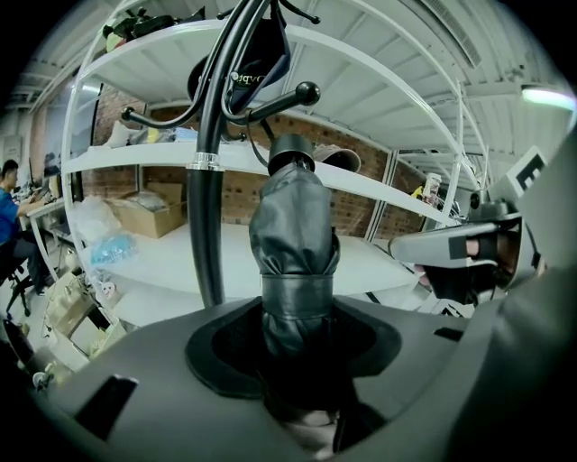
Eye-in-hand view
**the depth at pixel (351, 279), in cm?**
It's about 60.9 cm away.

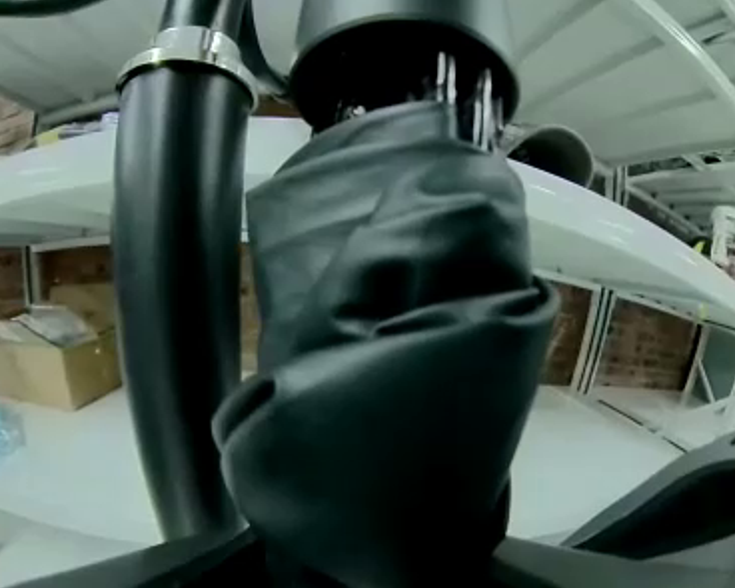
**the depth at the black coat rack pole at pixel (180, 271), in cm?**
It's about 9.2 cm away.

